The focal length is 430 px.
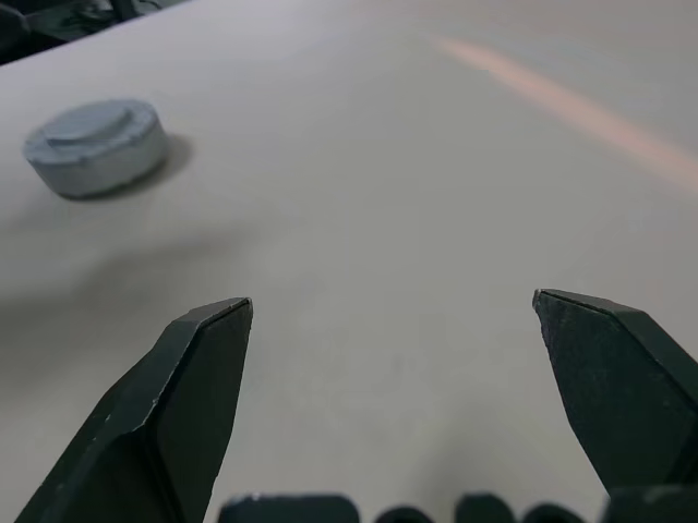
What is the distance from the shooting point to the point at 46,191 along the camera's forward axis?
1.068 ft

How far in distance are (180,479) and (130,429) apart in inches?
0.52

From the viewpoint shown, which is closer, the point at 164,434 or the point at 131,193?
the point at 164,434

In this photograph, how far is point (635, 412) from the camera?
0.226ft

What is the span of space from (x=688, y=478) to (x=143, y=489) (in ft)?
0.247

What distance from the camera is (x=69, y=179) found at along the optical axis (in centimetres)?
29.2

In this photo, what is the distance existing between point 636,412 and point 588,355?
0.014 m

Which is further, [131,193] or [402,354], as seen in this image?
[131,193]

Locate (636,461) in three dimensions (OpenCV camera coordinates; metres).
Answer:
(0.047, 0.032, 0.068)

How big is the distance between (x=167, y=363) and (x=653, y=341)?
3.05 inches

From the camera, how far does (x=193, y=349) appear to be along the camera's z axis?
0.228 ft

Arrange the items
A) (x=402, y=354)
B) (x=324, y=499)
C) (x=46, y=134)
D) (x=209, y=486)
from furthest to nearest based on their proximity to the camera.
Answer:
(x=46, y=134)
(x=402, y=354)
(x=209, y=486)
(x=324, y=499)

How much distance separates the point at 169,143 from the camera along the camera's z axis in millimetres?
354

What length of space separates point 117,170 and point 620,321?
31.1 centimetres

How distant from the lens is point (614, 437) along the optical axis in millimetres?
73

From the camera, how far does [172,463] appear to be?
61 mm

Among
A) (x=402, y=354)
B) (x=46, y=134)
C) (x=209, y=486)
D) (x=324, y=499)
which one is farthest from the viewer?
(x=46, y=134)

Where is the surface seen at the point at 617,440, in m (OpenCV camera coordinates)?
(0.047, 0.031, 0.073)

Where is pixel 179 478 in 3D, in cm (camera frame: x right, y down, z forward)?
(-2.4, 3.2, 6.3)

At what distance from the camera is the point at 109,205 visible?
300 mm

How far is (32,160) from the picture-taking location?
11.46 inches

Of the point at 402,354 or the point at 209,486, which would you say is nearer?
the point at 209,486

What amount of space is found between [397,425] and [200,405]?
0.111 metres
